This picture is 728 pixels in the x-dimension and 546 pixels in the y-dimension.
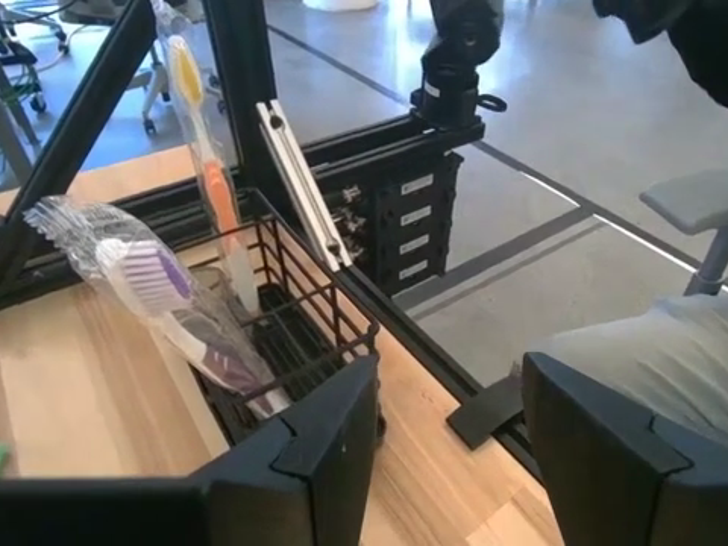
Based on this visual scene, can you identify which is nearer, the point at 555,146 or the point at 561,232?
the point at 561,232

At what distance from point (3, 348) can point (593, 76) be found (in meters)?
3.59

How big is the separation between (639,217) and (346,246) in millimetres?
1784

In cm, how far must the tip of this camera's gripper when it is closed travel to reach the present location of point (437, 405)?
21.4

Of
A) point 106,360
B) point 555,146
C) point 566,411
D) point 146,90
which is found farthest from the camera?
point 146,90

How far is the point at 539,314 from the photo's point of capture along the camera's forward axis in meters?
1.52

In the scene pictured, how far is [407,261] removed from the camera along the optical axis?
618mm

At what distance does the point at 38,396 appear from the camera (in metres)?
0.33

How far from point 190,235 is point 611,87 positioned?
10.864 ft

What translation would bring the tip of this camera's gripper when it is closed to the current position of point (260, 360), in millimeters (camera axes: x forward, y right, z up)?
(99, -63, -16)

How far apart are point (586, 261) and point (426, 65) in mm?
1417

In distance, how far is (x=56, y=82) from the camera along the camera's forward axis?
3.03 metres

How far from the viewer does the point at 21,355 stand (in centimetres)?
35.9

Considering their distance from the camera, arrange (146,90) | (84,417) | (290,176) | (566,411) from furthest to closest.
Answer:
(146,90) > (290,176) > (84,417) > (566,411)

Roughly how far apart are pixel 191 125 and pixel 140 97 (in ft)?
9.98

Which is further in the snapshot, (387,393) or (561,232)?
(561,232)

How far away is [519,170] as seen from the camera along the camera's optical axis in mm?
2234

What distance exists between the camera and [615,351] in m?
0.56

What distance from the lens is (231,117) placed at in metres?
0.42

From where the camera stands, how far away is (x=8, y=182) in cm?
201.0

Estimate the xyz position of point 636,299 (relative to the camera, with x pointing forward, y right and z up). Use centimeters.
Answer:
(155.9, 91.1, -8.9)

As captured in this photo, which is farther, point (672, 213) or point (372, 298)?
point (672, 213)

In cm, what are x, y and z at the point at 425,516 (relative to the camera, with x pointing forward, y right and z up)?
(25.8, 3.3, -13.0)

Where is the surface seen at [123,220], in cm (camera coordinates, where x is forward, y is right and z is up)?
(13.1, -6.1, 1.3)

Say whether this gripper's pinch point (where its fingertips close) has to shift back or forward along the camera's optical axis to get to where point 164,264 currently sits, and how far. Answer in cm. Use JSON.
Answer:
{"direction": "forward", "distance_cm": 3.1}

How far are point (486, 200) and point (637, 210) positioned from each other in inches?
25.17

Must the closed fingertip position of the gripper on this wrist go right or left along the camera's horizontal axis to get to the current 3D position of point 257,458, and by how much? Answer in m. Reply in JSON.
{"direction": "left", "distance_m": 0.034}
